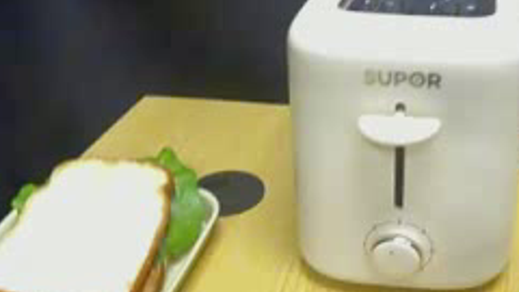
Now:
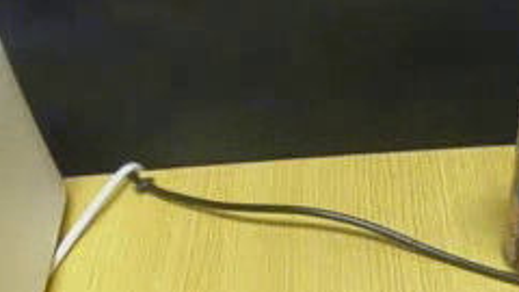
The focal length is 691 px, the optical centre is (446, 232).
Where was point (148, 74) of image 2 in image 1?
hidden
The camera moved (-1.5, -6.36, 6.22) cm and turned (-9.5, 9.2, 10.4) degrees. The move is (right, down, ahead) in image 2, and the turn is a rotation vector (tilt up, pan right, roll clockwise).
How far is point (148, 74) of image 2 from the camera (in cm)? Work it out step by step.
Same point in image 1: hidden, so can't triangulate
Depth ≈ 51.9 cm
